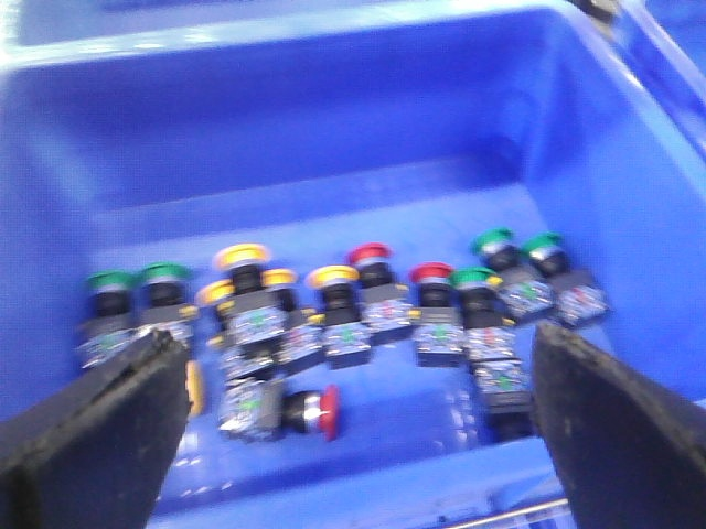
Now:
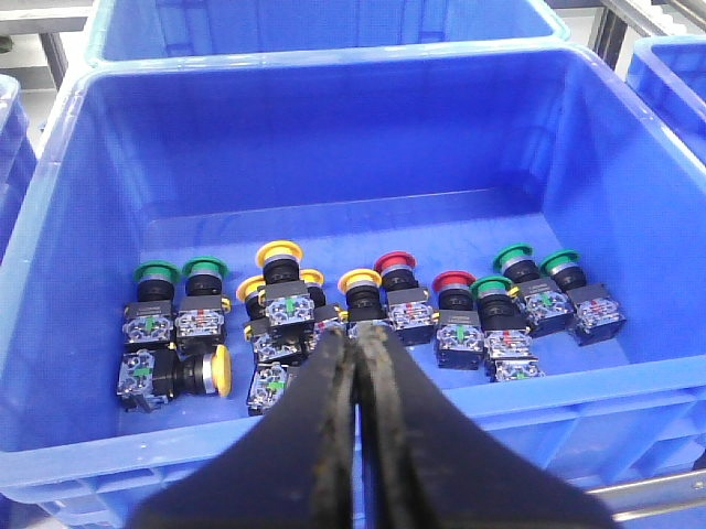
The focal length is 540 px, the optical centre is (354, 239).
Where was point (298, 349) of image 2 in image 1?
[272, 360]
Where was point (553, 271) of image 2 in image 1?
[535, 256]
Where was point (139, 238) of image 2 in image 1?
[86, 239]
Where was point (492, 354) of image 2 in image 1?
[473, 355]
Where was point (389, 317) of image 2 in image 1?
[366, 319]
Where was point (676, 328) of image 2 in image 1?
[664, 323]
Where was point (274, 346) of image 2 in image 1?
[246, 358]
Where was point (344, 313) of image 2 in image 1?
[318, 316]
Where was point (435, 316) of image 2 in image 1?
[413, 314]
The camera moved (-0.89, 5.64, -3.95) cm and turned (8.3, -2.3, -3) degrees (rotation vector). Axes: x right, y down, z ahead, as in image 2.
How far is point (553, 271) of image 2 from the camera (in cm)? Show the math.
In image 1: (535, 256)
Lens distortion: small
Without the rotation = (535, 256) rotated by (-8.3, 2.3, 3) degrees = (559, 346)
Disparity in y = 346 − 271 = 75 px
Pixels from centre = 346 − 239 = 107 px
Depth = (focal length × move down − pixels from centre × move ahead) / disparity = (540 × 5.64 − 107 × (-3.95)) / 75 = (3045.6 − (-422.65)) / 75 = 3468.25 / 75 = 46.2 cm
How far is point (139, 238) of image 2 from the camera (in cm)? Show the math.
In image 1: (86, 239)
Lens distortion: small
Without the rotation = (86, 239) rotated by (-8.3, 2.3, 3) degrees = (109, 304)
Disparity in y = 304 − 238 = 66 px
Pixels from centre = 304 − 239 = 65 px
Depth = (focal length × move down − pixels from centre × move ahead) / disparity = (540 × 5.64 − 65 × (-3.95)) / 66 = (3045.6 − (-256.75)) / 66 = 3302.35 / 66 = 50.0 cm
